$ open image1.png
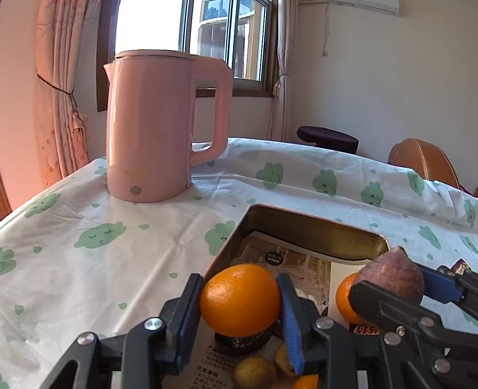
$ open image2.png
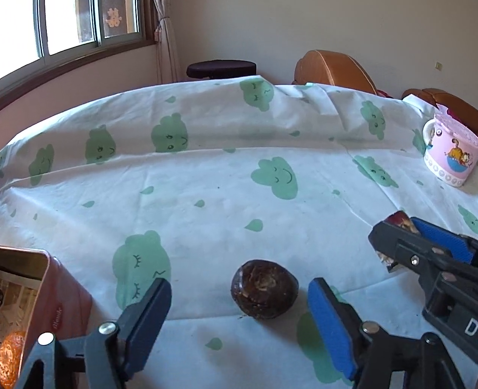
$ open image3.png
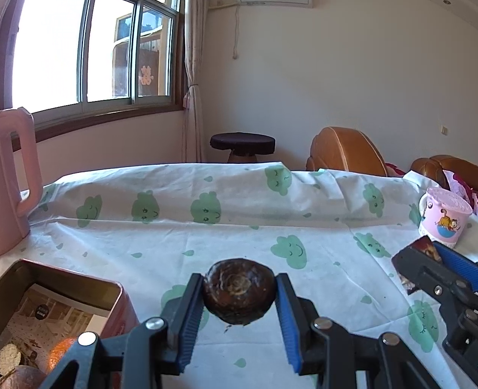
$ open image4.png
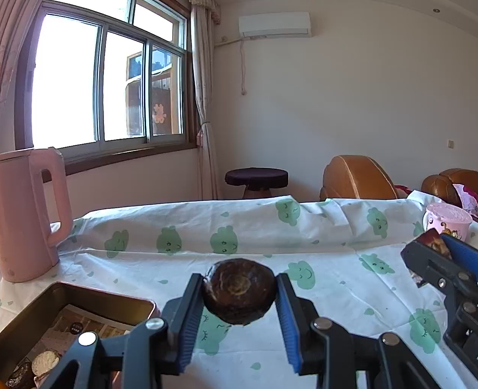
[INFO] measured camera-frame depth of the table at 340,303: 9.0 inches
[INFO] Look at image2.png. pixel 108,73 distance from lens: 50.7 inches
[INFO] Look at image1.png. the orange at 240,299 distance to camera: 3.6 inches
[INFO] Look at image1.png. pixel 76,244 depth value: 8.4 inches
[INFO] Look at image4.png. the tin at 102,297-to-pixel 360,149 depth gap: 80.5 inches
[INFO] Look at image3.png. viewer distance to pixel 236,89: 91.2 inches
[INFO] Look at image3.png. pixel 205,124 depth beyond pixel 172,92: 17.0 inches
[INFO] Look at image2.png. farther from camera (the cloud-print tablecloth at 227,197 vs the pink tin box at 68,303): the cloud-print tablecloth
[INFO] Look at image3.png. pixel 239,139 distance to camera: 80.9 inches
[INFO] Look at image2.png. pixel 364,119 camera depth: 11.3 inches
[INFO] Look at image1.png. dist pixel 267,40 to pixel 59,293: 97.7 inches
